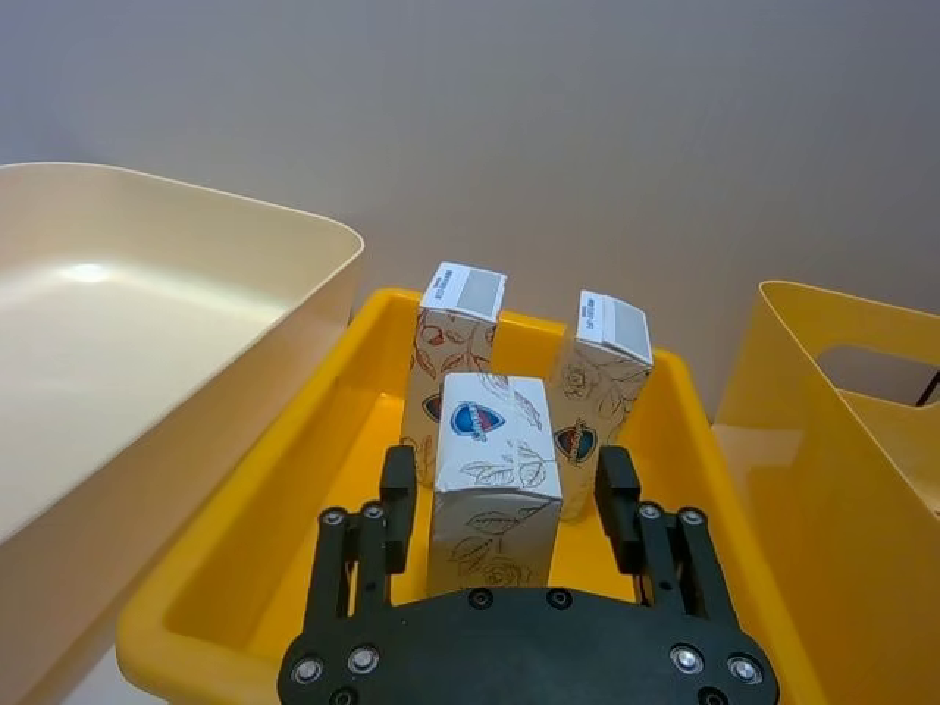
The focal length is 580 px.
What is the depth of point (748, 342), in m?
0.316
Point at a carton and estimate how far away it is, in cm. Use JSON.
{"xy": [497, 488], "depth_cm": 15.0}
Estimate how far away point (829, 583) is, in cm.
19.6
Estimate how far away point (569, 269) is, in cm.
38.9
